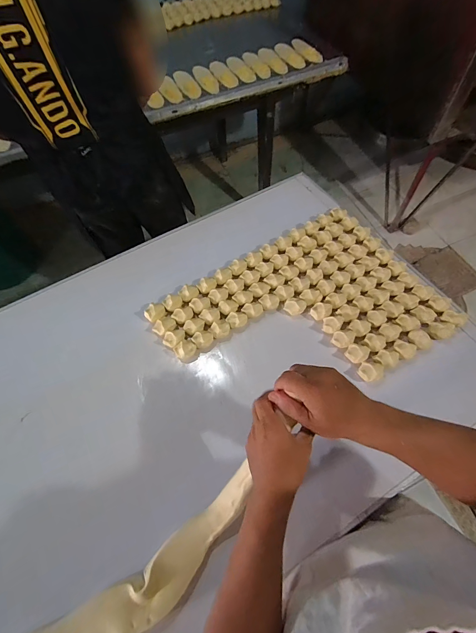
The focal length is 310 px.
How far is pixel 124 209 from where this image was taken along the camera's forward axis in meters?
0.94

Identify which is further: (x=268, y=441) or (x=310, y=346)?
(x=310, y=346)

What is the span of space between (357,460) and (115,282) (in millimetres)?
693

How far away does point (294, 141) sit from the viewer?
7.281 ft

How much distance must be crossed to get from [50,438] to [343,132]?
2.71 m

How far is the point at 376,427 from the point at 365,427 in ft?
0.04

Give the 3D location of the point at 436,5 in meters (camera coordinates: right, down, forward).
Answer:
(0.859, -1.339, 1.324)

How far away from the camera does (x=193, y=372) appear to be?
67.0 cm

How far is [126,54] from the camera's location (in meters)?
0.79

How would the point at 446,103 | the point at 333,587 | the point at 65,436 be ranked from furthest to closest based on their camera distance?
the point at 446,103, the point at 65,436, the point at 333,587

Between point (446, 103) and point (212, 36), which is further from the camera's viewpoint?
point (212, 36)

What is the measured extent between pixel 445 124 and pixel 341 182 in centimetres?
91.9

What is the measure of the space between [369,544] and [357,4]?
2.44 meters

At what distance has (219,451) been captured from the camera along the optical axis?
1.985 feet

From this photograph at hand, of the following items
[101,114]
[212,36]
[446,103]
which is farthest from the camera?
[212,36]

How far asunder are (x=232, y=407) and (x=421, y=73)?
203.5 cm

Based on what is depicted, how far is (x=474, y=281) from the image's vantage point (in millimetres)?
1650

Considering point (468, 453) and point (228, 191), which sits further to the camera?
point (228, 191)

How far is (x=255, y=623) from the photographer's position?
0.31 metres

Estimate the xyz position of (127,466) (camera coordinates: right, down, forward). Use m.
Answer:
(-0.222, 0.305, 0.643)

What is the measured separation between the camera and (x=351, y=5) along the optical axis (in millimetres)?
1728

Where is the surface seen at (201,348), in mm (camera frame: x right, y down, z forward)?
(-77, 72, 685)

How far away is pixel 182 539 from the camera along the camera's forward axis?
51.1 centimetres
